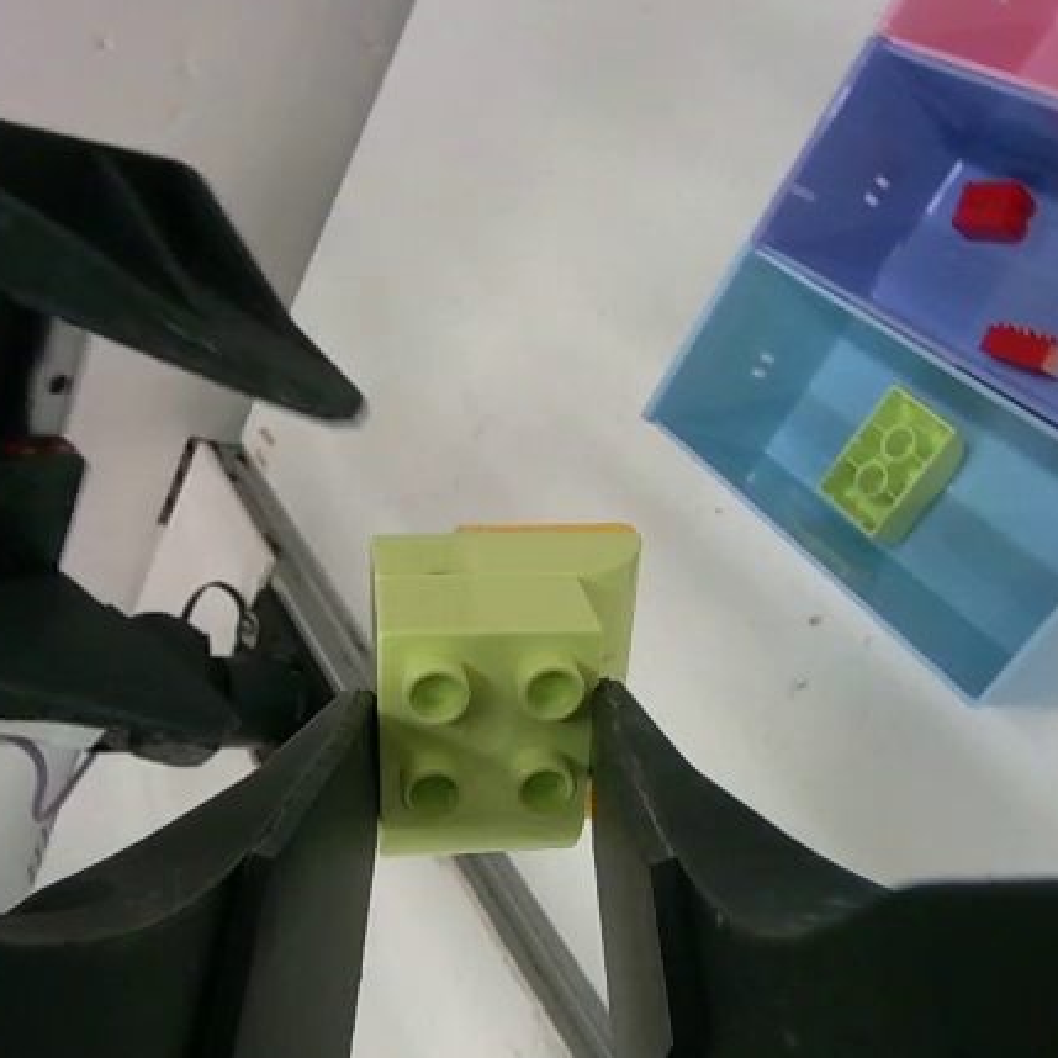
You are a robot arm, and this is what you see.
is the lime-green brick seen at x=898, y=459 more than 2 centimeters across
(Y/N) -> Y
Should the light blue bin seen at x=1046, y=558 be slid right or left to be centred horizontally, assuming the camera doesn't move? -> left
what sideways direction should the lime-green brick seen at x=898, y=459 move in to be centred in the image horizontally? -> left
